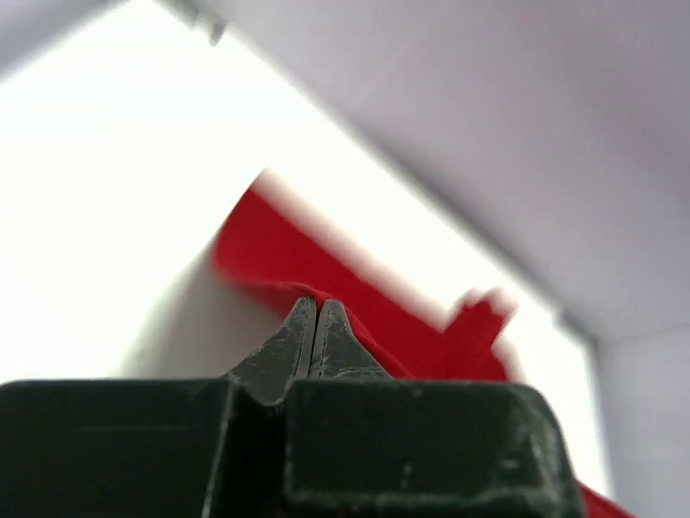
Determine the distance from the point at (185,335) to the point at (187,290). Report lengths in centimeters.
4.9 cm
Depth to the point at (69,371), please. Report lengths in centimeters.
35.7 cm
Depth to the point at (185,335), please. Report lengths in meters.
0.429 m
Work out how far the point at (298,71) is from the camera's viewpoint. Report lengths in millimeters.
687 mm
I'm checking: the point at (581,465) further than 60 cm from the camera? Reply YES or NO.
YES
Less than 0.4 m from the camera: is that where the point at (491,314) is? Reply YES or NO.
NO
